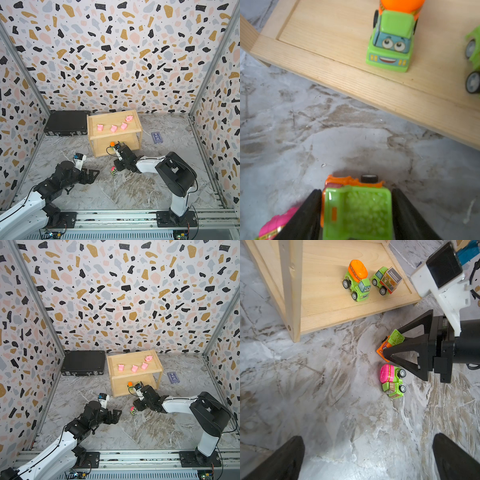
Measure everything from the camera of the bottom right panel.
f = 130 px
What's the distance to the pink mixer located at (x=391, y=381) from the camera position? 0.209 m.
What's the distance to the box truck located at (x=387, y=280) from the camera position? 0.252 m.
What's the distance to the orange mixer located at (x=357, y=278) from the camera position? 0.218 m.
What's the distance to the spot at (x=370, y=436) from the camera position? 0.189 m.
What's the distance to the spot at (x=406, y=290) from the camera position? 0.317 m.
